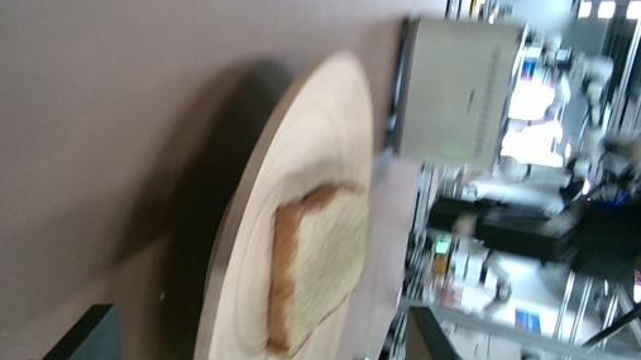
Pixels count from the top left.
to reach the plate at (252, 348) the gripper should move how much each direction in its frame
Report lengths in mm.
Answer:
Left 18 mm, then down 89 mm, then forward 166 mm
